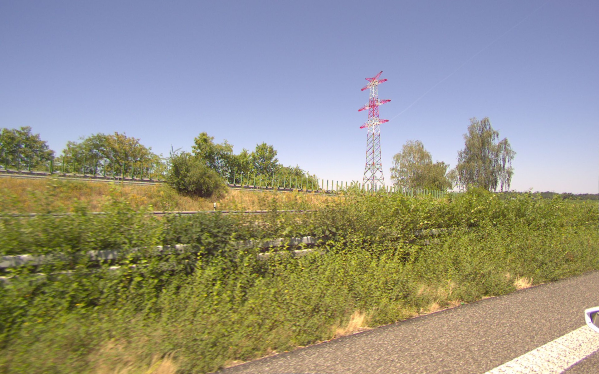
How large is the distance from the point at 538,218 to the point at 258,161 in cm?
3600

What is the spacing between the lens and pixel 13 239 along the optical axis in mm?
2972

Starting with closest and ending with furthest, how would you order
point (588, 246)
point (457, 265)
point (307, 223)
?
point (307, 223) < point (457, 265) < point (588, 246)

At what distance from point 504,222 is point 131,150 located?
35058 mm

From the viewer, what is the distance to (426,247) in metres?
5.27

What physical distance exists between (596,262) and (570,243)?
0.76 metres

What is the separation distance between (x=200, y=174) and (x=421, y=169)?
38.4 metres

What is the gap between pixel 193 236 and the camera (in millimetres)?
3853

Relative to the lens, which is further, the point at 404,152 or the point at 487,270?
the point at 404,152

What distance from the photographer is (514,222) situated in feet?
21.7

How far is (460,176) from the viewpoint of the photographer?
5130 cm

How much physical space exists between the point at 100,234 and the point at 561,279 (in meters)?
7.04

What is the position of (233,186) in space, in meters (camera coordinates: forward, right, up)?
(28.81, -6.36, 0.27)

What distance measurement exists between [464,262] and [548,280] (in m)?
1.75

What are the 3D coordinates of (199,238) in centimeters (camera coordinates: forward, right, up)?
(387, -128, -59)

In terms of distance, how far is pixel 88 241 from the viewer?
331 centimetres

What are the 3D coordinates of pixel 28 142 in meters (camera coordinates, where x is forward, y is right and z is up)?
(29.97, -26.65, 4.41)

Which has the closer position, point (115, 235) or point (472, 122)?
point (115, 235)

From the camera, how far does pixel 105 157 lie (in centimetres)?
3206

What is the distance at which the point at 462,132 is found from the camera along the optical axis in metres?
52.7

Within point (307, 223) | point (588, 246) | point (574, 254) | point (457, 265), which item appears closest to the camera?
point (307, 223)

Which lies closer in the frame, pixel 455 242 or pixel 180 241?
pixel 180 241

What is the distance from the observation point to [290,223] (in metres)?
4.38
